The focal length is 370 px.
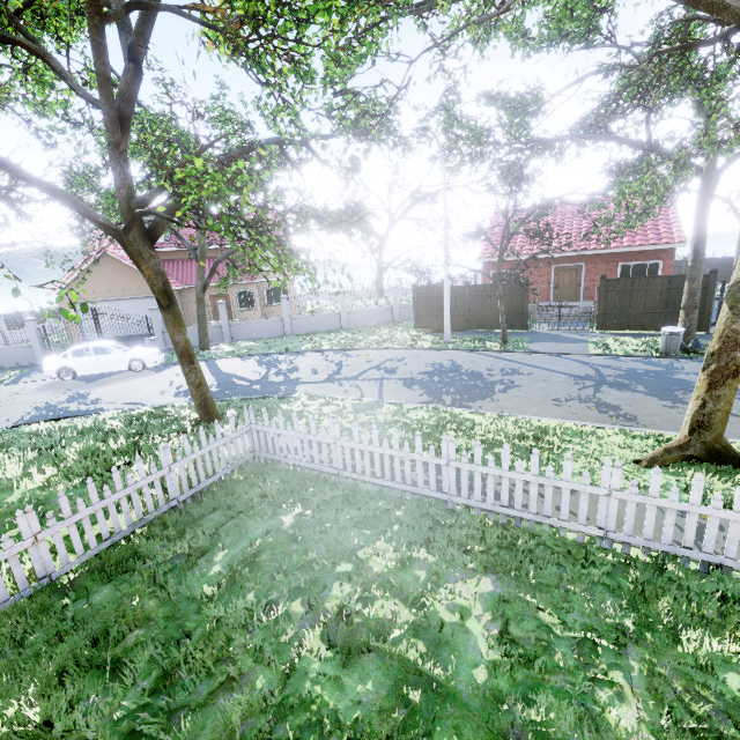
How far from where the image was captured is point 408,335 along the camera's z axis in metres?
20.3

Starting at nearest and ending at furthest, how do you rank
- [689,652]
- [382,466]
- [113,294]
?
[689,652], [382,466], [113,294]

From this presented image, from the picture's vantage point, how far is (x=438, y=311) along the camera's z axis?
20.9 m

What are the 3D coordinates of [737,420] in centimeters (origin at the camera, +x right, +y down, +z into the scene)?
(801, 110, 807)

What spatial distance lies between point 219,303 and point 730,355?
22.2 m

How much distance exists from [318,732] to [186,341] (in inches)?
330

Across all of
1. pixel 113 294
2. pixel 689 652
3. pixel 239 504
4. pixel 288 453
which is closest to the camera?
pixel 689 652

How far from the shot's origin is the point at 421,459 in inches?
222

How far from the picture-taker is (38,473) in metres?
7.40

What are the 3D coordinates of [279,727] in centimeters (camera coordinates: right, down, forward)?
(-73, 288, 297)

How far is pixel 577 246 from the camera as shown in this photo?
21.4m

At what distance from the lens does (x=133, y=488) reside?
5406mm

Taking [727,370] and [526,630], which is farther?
[727,370]

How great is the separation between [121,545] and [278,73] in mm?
9419

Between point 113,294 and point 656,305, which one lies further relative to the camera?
point 113,294

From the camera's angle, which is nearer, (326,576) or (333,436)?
(326,576)

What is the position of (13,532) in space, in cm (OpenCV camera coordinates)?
(-551, 251, 571)

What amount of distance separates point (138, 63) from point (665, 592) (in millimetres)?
12159

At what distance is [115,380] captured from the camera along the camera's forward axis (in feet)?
51.3

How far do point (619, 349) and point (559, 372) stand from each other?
12.7ft

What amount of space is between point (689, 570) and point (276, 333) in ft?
72.3

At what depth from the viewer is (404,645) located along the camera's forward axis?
3.56 m

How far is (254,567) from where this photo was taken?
177 inches
